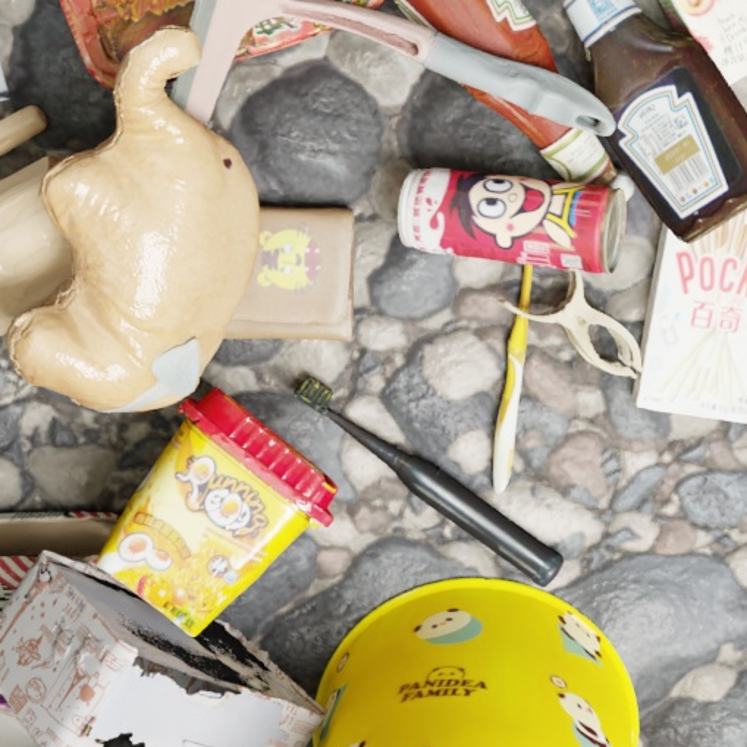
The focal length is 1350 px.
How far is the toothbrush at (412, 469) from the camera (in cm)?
89.4
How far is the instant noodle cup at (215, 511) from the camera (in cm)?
83.8
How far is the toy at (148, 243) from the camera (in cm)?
77.3
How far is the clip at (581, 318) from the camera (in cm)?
86.2
